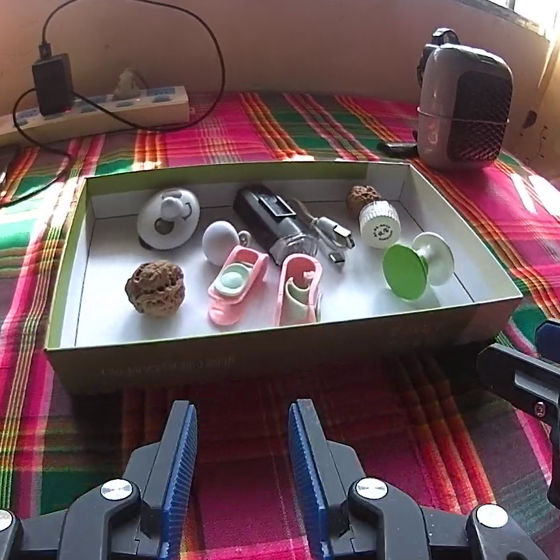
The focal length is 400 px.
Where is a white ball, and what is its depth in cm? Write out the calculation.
Pixel: (220, 242)
Edges: (205, 257), (232, 224)
Span in the image = √((232 - 205)² + (257 - 224)²) = 43 px
Actual span ≈ 2.4 cm
Distance = focal length · actual span / span in the image = 400 · 2.4 / 43 = 22.3 cm
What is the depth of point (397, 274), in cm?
22.0
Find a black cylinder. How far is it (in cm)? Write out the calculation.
Pixel: (274, 222)
Edges: (254, 240), (293, 210)
Span in the image = √((293 - 254)² + (240 - 210)²) = 49 px
Actual span ≈ 3.0 cm
Distance = focal length · actual span / span in the image = 400 · 3.0 / 49 = 24.5 cm
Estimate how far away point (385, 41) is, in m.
0.467
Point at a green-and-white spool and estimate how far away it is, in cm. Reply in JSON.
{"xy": [414, 265], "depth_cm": 20.6}
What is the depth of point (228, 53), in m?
0.460
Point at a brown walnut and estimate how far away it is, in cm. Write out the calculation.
Pixel: (155, 288)
Edges: (125, 292), (184, 286)
Span in the image = √((184 - 125)² + (292 - 286)²) = 59 px
Actual span ≈ 2.9 cm
Distance = focal length · actual span / span in the image = 400 · 2.9 / 59 = 19.7 cm
